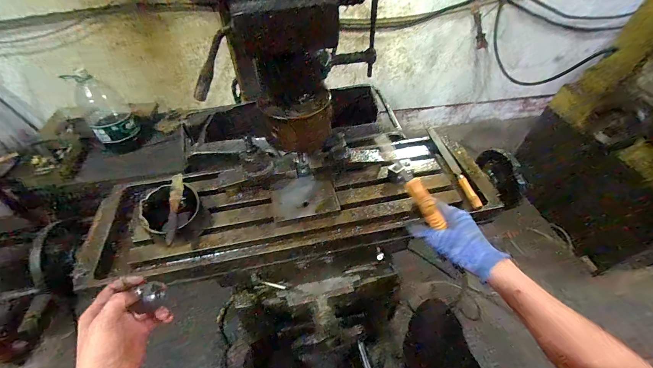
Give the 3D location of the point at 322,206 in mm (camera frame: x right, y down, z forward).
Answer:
(-9, 43, 547)

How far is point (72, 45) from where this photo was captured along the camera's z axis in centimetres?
139.5

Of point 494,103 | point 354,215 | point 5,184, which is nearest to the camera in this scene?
point 354,215

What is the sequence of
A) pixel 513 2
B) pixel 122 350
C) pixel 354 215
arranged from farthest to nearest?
pixel 513 2 > pixel 354 215 > pixel 122 350

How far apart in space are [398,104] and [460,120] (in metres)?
0.569

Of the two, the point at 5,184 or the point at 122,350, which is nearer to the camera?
the point at 122,350

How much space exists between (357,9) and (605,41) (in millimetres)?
1470

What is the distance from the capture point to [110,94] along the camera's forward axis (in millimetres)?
1257

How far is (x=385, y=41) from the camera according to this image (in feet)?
5.386

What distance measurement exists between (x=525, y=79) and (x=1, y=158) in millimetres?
2923

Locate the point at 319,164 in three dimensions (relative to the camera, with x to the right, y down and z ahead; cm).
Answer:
(-1.5, -4.1, 59.5)

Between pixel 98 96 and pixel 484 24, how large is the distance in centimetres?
196.3

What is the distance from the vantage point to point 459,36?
1.645 metres

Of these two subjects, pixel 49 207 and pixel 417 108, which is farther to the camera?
pixel 417 108

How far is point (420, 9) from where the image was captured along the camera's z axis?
59.26 inches

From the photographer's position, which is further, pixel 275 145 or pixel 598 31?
pixel 598 31

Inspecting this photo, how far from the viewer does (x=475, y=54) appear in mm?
1715

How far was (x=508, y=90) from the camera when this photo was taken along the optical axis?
1830mm

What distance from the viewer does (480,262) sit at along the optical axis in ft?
1.208

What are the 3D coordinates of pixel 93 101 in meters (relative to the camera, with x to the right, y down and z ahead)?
(-1.005, -0.353, 1.212)

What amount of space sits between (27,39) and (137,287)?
1.796 metres

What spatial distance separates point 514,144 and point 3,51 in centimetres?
309.1

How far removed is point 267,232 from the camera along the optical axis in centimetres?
53.3
